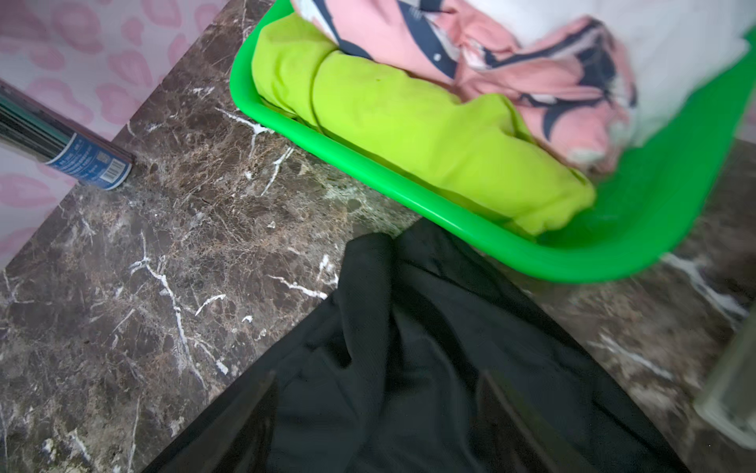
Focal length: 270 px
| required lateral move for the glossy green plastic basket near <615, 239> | right |
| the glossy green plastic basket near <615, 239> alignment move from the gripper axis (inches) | 5.3 right, 0.8 up |
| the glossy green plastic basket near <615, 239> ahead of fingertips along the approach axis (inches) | 2.8 |
